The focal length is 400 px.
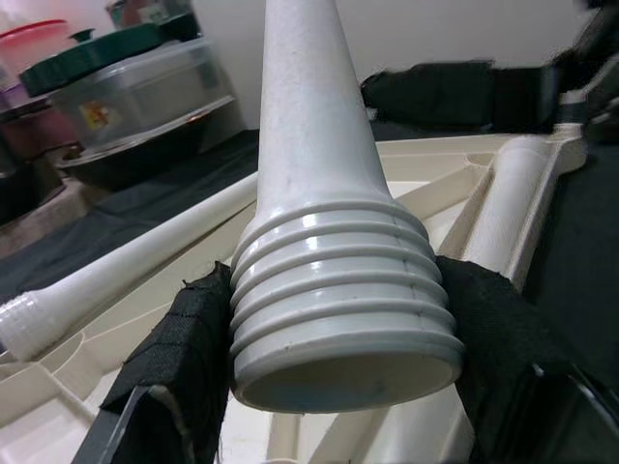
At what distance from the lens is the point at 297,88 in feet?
0.383

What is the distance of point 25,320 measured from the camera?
0.322 metres

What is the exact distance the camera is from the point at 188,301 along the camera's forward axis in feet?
0.262

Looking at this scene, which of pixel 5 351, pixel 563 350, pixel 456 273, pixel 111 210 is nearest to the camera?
pixel 563 350

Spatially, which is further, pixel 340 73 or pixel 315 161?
pixel 340 73

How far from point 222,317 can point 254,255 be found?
15 mm

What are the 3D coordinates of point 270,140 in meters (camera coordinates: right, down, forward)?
(-0.012, -0.026, 0.111)

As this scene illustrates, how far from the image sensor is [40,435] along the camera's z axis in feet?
0.921

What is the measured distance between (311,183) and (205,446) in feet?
0.191

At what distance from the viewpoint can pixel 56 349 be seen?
328 mm

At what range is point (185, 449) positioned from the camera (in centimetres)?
6.6

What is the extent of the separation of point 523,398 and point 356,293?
31 mm

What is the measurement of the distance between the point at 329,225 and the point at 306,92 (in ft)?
0.177

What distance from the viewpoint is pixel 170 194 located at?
735mm

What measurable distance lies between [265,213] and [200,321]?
2.7 cm

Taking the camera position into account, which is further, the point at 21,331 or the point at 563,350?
the point at 21,331

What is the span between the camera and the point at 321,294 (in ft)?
0.233

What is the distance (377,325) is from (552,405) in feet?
0.096

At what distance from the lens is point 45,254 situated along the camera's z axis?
2.159 ft

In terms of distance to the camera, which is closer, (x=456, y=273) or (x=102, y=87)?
(x=456, y=273)

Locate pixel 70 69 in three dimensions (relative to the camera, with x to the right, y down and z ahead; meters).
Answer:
(-0.487, -0.330, 0.784)

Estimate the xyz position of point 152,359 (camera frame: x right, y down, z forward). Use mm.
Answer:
(-27, 21, 66)

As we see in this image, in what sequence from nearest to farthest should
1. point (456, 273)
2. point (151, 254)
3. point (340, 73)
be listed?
point (456, 273)
point (340, 73)
point (151, 254)
